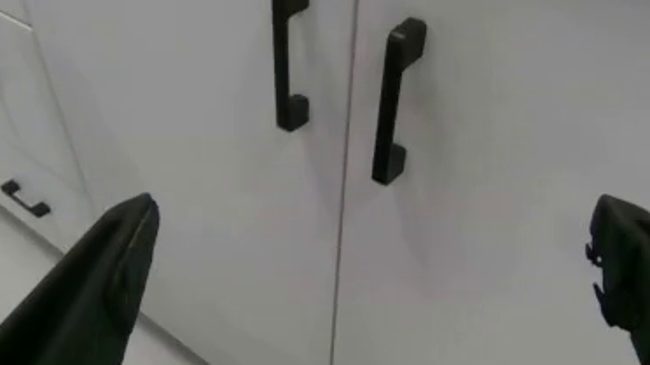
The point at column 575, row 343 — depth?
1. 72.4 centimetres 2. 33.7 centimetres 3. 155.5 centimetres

2.

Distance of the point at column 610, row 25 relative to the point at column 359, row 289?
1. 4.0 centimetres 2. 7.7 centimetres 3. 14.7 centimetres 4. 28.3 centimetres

4.

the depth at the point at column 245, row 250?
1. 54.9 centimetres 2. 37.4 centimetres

1.

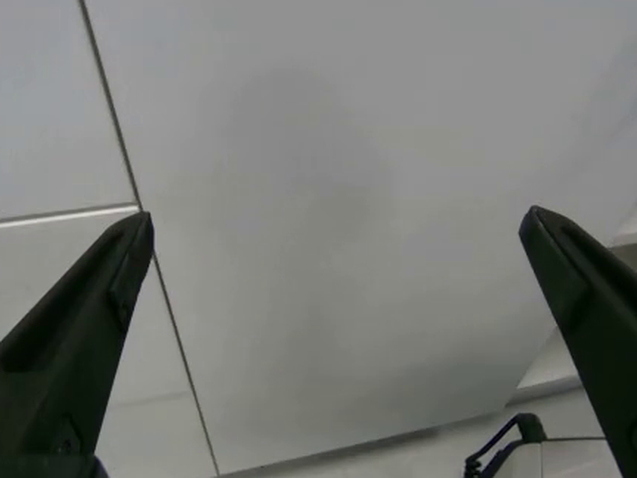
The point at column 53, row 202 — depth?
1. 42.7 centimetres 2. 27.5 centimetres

2.

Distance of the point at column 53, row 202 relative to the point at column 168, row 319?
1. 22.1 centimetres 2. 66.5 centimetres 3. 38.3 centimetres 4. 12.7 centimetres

4.

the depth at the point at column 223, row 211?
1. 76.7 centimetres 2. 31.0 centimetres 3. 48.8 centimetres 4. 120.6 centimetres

2.

